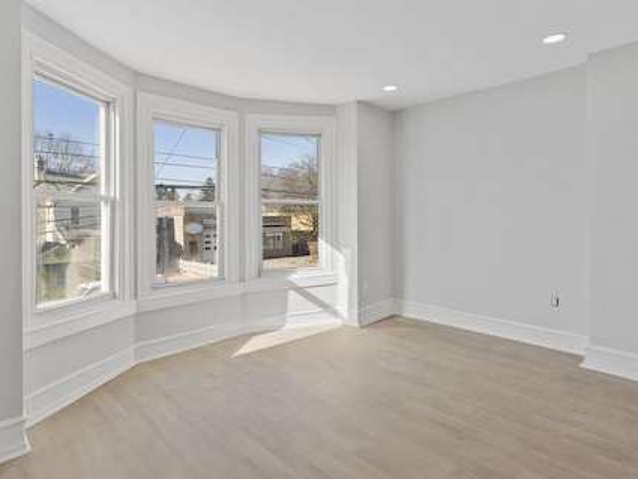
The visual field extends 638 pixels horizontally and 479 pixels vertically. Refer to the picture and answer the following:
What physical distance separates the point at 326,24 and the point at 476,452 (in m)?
2.70

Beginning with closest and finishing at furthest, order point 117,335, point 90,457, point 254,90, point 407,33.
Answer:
point 90,457, point 407,33, point 117,335, point 254,90

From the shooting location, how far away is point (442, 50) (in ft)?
9.80

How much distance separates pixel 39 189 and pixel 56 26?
1066 millimetres

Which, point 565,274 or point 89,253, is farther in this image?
point 565,274

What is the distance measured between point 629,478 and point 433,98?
3627 millimetres

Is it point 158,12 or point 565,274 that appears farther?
point 565,274

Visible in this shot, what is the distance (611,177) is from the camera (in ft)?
10.1

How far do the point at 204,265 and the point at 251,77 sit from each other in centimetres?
186

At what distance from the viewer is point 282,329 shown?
4.31 metres

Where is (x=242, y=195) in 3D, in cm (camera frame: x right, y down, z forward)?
(-80, -46, 409)

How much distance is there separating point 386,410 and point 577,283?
7.27ft

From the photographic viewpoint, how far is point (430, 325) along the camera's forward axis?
448 centimetres

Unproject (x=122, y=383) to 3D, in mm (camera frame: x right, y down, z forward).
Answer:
(-1482, 1080, 3011)

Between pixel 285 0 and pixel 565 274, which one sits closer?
pixel 285 0

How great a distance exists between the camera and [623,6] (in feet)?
7.78

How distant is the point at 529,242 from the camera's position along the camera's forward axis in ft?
12.4

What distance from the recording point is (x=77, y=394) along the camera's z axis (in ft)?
9.11

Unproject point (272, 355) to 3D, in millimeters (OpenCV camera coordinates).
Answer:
(-416, 1030, 3565)

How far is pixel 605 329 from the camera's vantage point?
314 centimetres

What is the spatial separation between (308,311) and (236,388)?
1635mm

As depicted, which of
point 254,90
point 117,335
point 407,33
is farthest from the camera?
point 254,90

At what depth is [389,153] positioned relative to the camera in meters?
4.80
